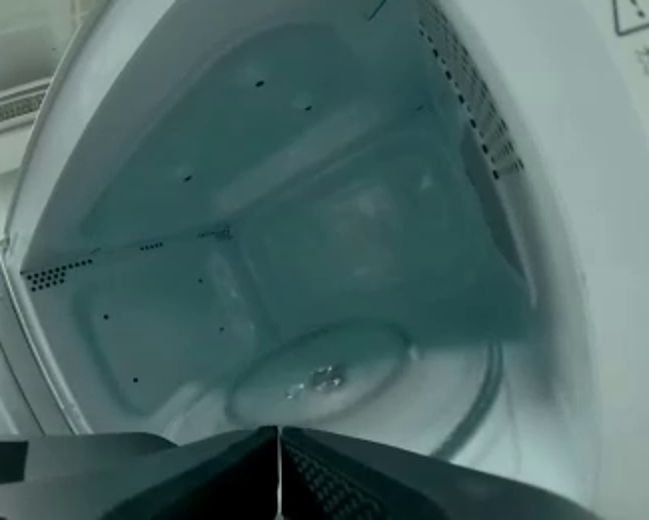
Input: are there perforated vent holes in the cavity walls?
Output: Yes, there are clusters of small holes in the walls.
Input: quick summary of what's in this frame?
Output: A wrist-camera view, tilted, into the empty, pale interior of what looks like a microwave, with a round plate at the bottom and dark gripper fingers along the lower edge.
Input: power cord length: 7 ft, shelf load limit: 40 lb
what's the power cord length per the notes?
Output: The power cord is 7 ft long.
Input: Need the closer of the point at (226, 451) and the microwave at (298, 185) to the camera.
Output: the point at (226, 451)
